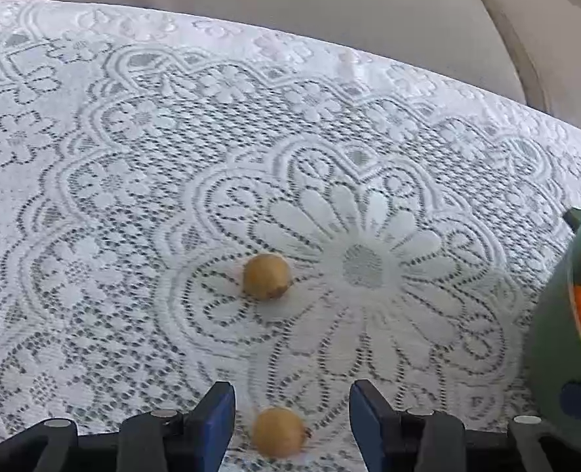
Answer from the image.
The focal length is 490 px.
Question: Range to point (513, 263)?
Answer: Point (513, 263) lies at roughly 35.9 centimetres from the camera.

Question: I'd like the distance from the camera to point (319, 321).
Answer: The camera is separated from point (319, 321) by 28.8 centimetres.

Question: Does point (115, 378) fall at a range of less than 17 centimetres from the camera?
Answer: No

